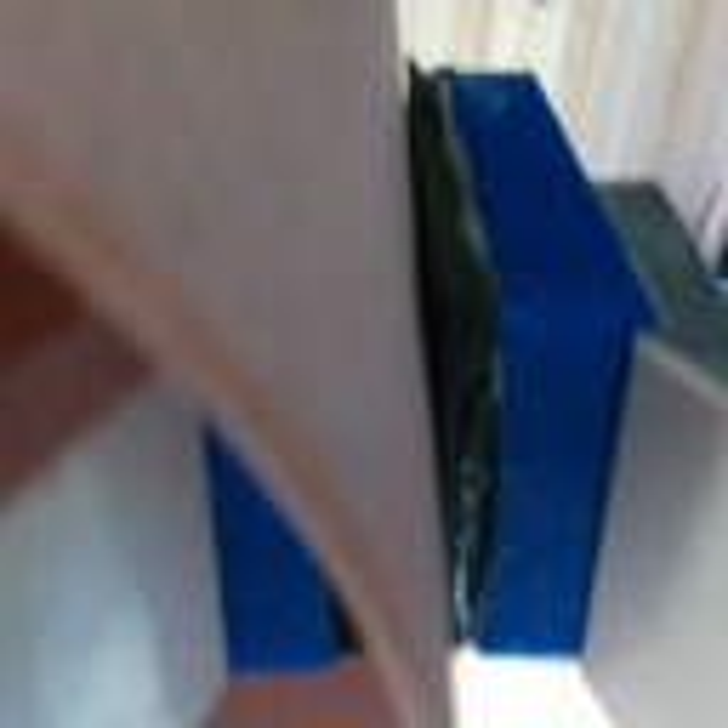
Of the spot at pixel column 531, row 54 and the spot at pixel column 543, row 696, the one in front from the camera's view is the spot at pixel column 531, row 54.
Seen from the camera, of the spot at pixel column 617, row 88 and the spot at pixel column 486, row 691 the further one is the spot at pixel column 486, row 691.
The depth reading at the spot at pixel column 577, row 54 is 0.630 metres.
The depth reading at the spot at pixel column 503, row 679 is 0.802 metres.
